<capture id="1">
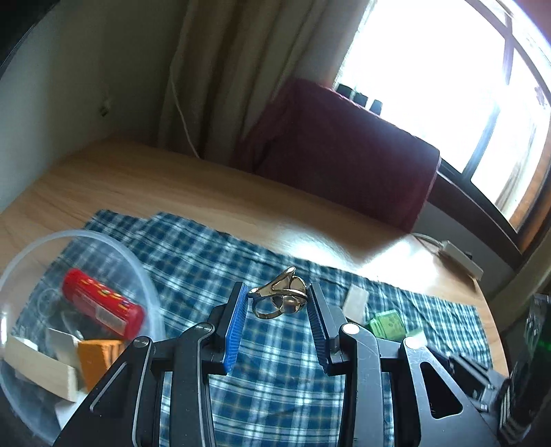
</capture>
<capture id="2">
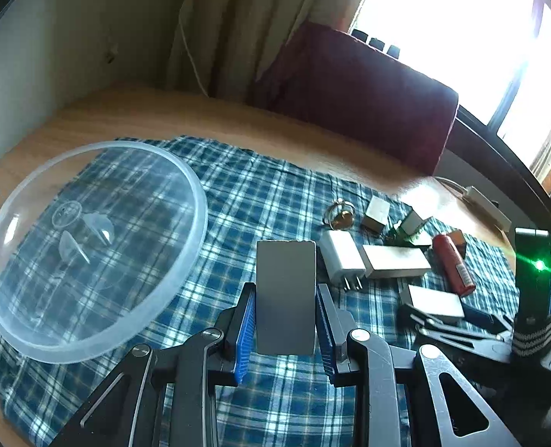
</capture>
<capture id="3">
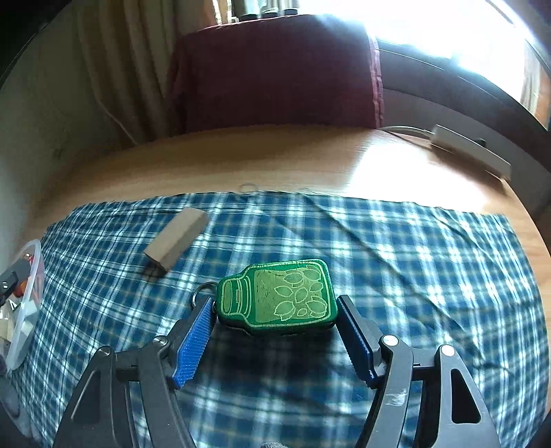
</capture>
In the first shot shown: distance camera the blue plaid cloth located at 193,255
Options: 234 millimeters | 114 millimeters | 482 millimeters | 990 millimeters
234 millimeters
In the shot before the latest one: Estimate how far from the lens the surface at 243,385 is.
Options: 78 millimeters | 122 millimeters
122 millimeters
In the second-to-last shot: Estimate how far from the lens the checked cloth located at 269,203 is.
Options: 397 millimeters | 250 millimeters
250 millimeters
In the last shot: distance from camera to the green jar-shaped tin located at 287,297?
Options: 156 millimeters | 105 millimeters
105 millimeters
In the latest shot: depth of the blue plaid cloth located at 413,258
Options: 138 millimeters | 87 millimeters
138 millimeters
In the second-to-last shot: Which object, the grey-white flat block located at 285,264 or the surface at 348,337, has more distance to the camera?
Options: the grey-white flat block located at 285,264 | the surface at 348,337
the grey-white flat block located at 285,264
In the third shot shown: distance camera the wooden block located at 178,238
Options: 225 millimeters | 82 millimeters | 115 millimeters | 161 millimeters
161 millimeters
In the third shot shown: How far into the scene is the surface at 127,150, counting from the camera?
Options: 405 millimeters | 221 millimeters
405 millimeters
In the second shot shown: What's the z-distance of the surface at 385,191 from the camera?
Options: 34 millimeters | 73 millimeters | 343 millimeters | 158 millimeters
343 millimeters
